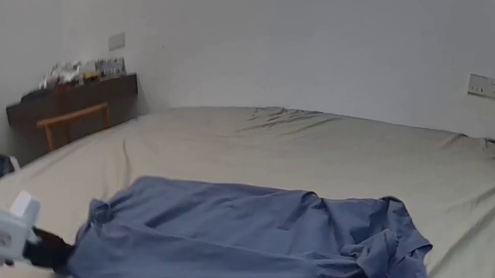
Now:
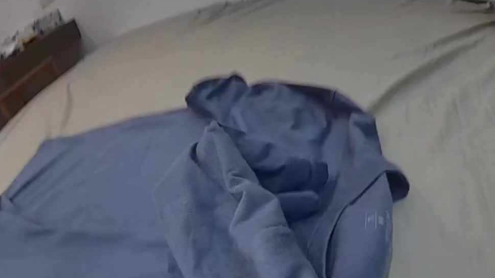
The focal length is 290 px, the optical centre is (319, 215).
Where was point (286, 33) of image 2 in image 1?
[347, 164]
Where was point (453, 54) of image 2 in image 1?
[493, 210]
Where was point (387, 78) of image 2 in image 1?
[443, 234]
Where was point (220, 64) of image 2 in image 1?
[291, 184]
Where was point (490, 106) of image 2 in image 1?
out of view
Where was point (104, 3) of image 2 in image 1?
[168, 70]
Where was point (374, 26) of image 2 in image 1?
[424, 171]
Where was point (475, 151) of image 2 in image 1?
out of view
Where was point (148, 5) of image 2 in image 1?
[209, 87]
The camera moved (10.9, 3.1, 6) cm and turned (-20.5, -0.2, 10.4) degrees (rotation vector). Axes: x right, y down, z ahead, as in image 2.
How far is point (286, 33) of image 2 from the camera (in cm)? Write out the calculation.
Same point in image 1: (347, 164)
Lens distortion: too large to triangulate
Depth: about 62.1 cm
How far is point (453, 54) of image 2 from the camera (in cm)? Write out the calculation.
Same point in image 1: (493, 210)
Lens distortion: too large to triangulate
Depth: about 47.7 cm
